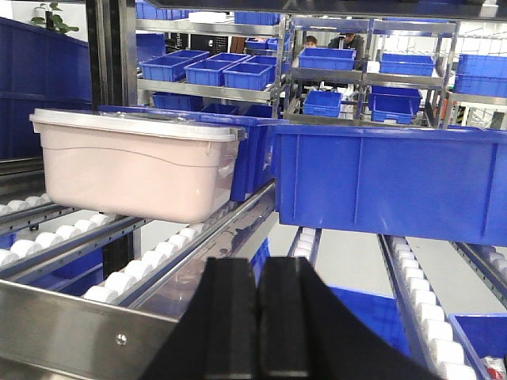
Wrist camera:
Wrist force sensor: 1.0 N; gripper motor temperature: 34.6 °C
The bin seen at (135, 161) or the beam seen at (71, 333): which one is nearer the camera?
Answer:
beam
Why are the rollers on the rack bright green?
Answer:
They're not green; they're white.
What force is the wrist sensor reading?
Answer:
The wrist force sensor reads 1.0 N.
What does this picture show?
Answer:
It shows plastic bins sitting on a metal rack fitted with rollers, seen from behind a dark gripper.
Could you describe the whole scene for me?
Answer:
A metal rack with rows of white rollers holds a pale pinkish bin and a large blue one, with more blue bins on the shelves behind. Dark gripper parts stick up from the bottom of the view. The background is bright, and parts of people can be seen near the top.
